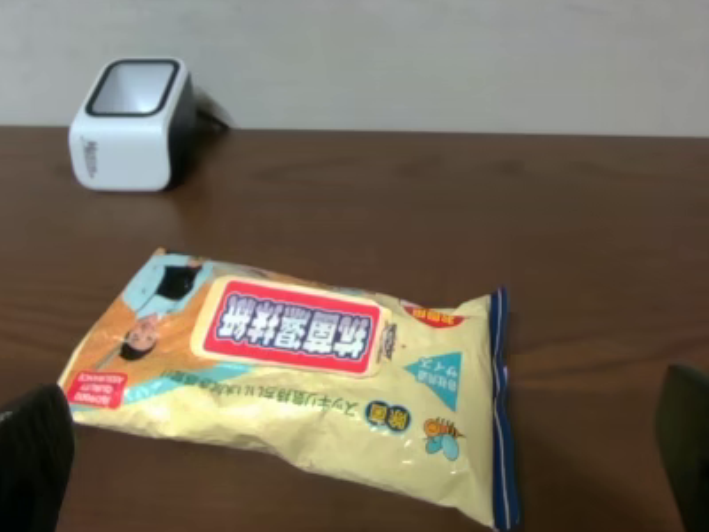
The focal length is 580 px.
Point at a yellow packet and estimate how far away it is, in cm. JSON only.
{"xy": [238, 355], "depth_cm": 27.1}
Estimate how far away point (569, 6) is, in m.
0.519
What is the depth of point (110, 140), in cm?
47.4
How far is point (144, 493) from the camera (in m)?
0.260
